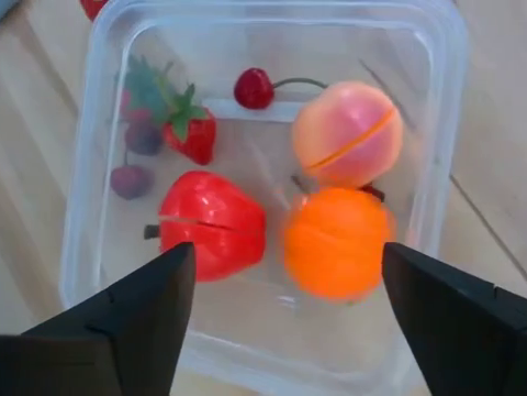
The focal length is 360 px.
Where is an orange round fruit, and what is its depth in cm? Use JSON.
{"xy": [340, 227], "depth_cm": 16.5}
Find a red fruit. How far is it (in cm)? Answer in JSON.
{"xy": [131, 180], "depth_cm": 23.5}
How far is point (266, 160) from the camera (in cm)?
22.1
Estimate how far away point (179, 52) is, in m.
0.239
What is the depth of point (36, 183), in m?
0.273
